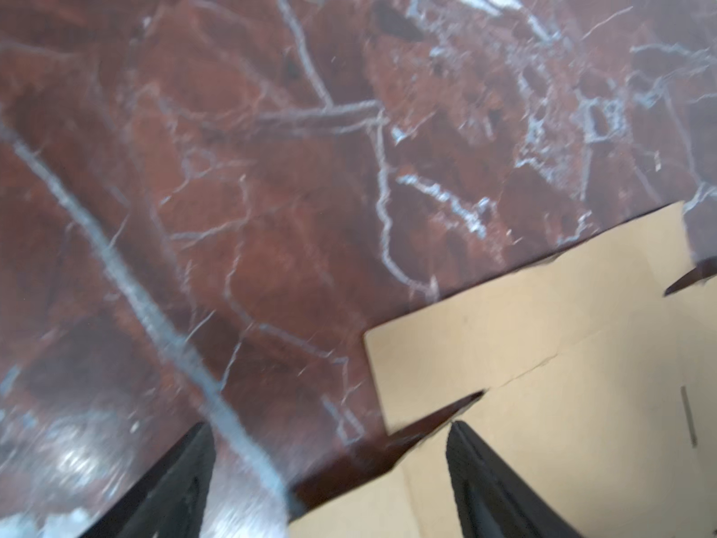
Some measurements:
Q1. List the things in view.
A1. A tan piece of cardboard with cut flaps, a reddish-brown marbled surface, and two dark gripper fingers are in view.

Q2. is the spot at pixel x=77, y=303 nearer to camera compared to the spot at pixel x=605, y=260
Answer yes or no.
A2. yes

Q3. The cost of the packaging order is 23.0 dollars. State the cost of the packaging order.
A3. The packaging order costs 23.0 dollars.

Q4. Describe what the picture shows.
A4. The picture shows two dark gripper fingers above a glossy reddish-brown marbled surface with pale veins, with tan cardboard with cut flaps lying at the lower right.

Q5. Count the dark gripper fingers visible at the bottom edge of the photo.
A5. There are two dark gripper fingers visible.

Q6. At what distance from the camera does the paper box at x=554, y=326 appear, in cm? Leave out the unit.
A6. 17.8

